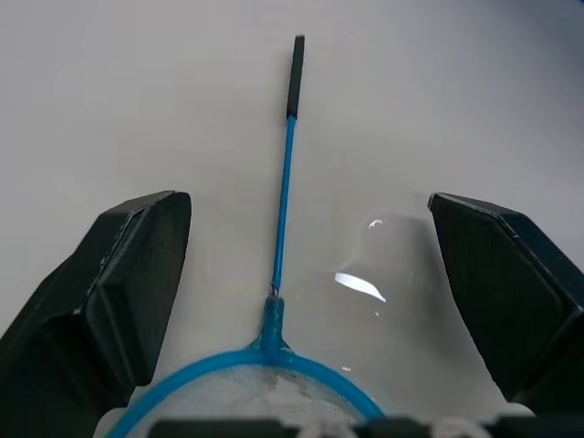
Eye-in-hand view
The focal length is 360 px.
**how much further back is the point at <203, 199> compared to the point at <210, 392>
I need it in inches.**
by 1.0 inches

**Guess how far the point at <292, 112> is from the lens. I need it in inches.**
Looks like 4.6 inches.

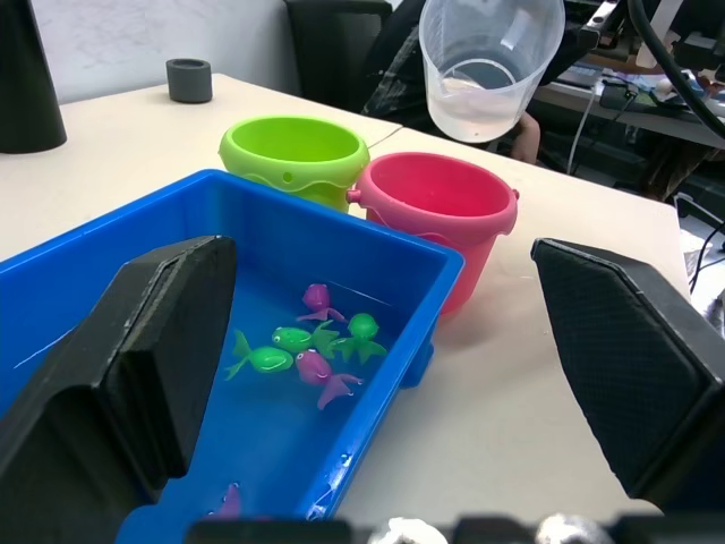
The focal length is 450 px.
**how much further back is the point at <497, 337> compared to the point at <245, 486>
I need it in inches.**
by 4.8 inches

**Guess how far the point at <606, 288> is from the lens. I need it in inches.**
Looks like 2.8 inches.

